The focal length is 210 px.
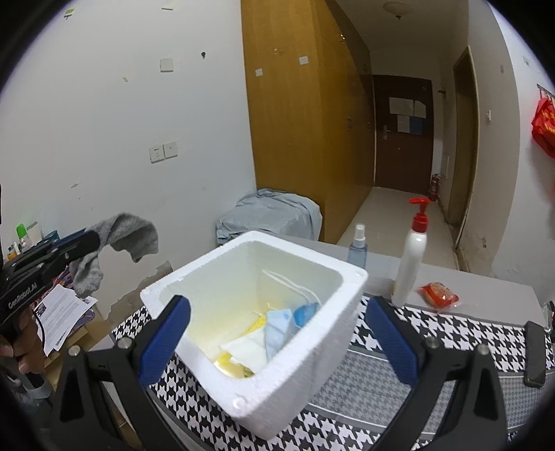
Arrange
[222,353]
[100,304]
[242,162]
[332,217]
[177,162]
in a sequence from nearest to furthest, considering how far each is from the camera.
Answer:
[222,353] → [100,304] → [177,162] → [242,162] → [332,217]

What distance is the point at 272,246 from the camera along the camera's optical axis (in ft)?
0.852

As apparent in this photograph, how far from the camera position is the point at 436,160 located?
8.672 feet

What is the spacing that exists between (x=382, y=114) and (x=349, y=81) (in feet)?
5.819

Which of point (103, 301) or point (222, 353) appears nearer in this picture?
point (222, 353)

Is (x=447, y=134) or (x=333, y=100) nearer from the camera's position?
(x=333, y=100)

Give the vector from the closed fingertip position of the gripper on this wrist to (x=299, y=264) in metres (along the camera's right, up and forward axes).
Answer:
(0.024, 0.005, 0.109)

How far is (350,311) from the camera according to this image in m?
0.179

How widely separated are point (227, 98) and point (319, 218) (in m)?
1.072

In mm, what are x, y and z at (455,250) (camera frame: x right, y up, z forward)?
(1781, -143, 1582)

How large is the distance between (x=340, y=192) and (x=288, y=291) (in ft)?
5.430

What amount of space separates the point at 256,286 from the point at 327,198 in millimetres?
1307

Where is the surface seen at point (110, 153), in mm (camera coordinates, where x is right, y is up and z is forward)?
(-791, 391, 717)

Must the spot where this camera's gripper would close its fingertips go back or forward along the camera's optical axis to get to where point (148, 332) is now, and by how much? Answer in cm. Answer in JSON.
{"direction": "back", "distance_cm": 5.8}

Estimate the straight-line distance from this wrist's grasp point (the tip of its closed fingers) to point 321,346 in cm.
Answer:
5.6

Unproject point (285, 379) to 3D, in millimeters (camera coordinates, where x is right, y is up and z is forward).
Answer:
(5, -90, 112)

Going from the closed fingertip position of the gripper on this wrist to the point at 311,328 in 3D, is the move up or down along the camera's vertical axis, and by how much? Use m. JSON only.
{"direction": "down", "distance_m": 0.033}

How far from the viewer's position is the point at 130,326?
330 millimetres

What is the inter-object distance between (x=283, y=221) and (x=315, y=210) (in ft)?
0.971

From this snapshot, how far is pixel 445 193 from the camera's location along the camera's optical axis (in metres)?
2.248

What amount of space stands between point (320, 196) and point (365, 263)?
1.129m

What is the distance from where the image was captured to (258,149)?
1.544 metres

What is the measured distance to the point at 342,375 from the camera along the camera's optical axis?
0.242 meters

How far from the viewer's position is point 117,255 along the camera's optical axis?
0.862 m

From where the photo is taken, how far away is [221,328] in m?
0.279

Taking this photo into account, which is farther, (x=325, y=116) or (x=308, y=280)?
(x=325, y=116)

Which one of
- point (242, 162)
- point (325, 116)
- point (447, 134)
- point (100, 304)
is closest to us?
point (100, 304)
